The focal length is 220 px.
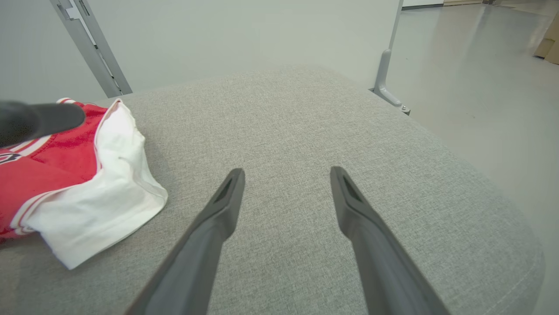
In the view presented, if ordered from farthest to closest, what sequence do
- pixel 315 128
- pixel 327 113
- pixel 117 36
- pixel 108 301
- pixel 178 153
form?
pixel 117 36
pixel 327 113
pixel 315 128
pixel 178 153
pixel 108 301

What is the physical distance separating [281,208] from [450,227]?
0.143 meters

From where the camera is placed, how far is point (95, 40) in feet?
1.862

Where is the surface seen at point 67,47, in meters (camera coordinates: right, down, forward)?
(-0.566, -0.296, 0.546)

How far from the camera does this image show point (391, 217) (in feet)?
0.599

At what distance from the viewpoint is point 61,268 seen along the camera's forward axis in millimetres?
153

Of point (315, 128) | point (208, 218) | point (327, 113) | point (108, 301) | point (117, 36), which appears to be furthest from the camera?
point (117, 36)

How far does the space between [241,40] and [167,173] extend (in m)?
0.614

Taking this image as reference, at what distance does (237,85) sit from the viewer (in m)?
0.372

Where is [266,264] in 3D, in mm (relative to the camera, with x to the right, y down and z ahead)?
(-9, 79, 158)

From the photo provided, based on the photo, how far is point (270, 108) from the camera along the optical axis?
307mm

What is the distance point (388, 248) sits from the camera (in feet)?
0.213

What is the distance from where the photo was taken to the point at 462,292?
0.480ft

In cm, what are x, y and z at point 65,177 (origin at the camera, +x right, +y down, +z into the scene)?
(-19.1, 1.8, 18.6)

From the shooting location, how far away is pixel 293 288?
0.149 m

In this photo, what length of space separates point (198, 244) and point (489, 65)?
2.103m

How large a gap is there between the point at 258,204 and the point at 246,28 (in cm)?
66.1

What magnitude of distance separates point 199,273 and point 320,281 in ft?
0.387

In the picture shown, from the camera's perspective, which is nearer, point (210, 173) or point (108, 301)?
point (108, 301)

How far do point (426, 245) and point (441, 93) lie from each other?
1281 millimetres

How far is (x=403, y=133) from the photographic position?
0.865 feet

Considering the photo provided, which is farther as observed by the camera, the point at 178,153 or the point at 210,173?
the point at 178,153

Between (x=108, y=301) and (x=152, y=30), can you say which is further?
(x=152, y=30)
